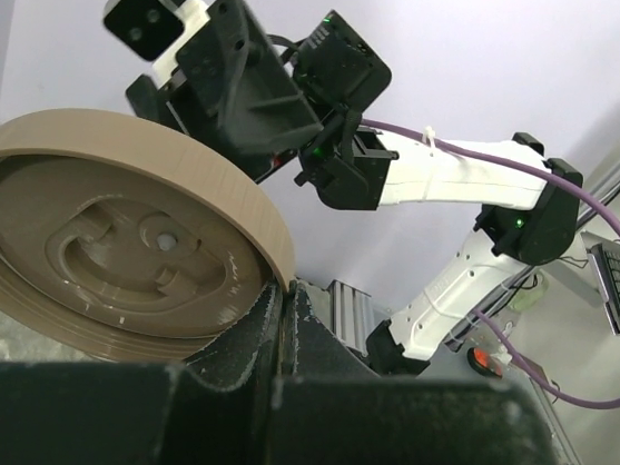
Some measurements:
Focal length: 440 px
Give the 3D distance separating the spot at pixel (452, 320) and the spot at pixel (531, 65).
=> 18.2 inches.
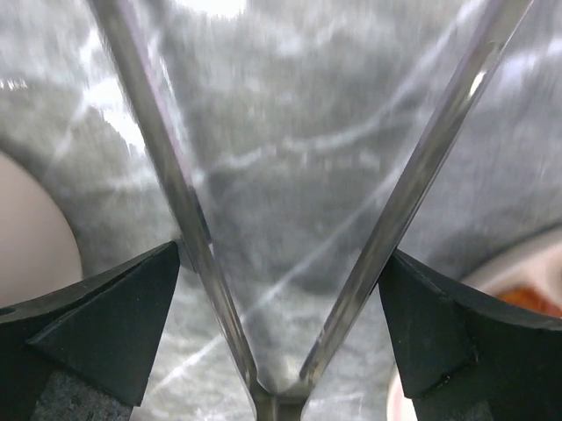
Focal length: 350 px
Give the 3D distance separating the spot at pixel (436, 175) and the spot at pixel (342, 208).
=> 1.5 inches.
